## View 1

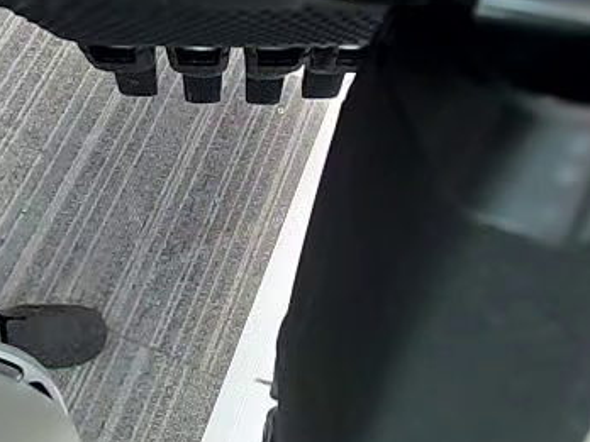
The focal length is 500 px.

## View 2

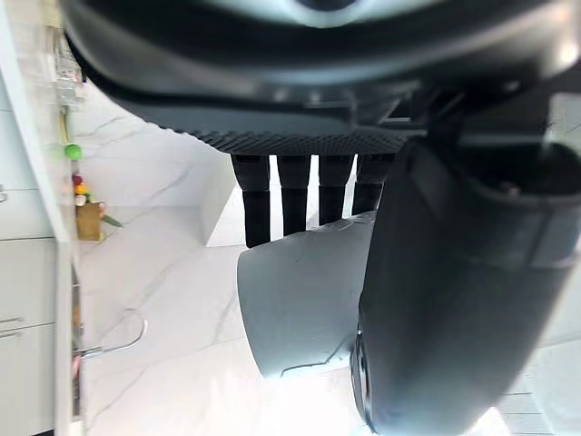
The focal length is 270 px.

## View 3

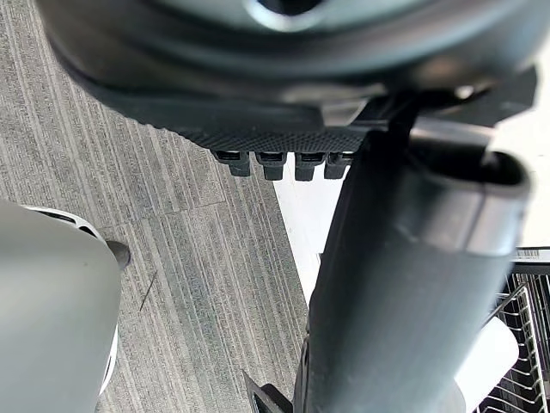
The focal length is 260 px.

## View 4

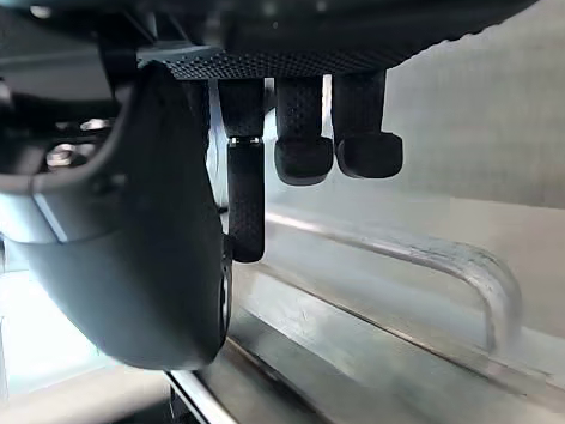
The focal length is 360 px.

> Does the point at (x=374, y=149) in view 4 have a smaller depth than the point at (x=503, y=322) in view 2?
No
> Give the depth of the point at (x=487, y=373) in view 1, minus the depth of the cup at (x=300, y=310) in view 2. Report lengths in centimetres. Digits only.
-4.5
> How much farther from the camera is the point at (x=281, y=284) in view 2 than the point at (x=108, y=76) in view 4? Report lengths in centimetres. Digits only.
5.8
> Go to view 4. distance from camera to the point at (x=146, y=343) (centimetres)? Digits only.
6.2
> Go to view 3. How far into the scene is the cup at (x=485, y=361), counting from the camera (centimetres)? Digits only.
25.9
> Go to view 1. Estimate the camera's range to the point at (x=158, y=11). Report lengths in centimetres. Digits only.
6.8
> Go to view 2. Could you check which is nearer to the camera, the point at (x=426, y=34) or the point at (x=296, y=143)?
point at (x=426, y=34)
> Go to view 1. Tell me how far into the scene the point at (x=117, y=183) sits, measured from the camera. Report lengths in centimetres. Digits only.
61.5
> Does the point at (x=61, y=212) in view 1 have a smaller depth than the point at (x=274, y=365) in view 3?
Yes
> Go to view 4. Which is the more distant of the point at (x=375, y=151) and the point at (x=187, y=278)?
point at (x=375, y=151)
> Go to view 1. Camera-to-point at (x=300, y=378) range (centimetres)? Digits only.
7.4
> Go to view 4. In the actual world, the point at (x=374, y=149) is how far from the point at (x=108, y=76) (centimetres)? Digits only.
10.6
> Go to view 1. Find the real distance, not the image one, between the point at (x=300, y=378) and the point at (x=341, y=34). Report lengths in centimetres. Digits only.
4.9
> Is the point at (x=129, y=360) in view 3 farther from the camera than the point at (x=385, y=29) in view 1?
Yes
